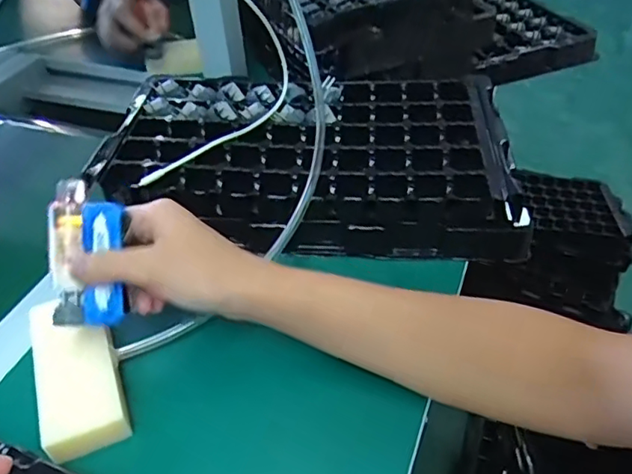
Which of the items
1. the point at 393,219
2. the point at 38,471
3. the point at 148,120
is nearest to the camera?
the point at 38,471

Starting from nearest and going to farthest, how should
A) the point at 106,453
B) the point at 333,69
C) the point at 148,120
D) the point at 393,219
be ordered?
the point at 106,453, the point at 393,219, the point at 148,120, the point at 333,69

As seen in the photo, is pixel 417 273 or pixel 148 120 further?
pixel 148 120

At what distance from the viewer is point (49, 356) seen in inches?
15.32

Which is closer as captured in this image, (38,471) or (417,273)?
(38,471)

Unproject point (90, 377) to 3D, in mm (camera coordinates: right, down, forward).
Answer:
(-151, 94, 384)

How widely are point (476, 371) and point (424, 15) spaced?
419 millimetres

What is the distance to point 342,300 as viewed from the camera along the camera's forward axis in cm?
38.1

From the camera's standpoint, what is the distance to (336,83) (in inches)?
23.38

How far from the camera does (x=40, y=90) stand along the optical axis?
0.808 metres

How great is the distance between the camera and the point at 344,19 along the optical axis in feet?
2.000

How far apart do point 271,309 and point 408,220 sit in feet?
0.522

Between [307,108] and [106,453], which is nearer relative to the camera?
[106,453]

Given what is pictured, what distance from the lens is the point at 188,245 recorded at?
0.367 metres

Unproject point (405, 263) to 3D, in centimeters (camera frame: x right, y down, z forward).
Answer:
(7.9, 2.3, 50.1)

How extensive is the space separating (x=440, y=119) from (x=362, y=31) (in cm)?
14.4

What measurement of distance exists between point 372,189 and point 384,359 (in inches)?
6.22

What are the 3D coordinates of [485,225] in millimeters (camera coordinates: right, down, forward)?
(142, -10, 479)

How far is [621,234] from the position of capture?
114.3 cm

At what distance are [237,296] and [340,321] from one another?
71mm

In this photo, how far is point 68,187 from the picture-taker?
37.9 cm

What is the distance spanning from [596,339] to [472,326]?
0.253 feet

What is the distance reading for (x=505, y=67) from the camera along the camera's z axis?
0.698 metres
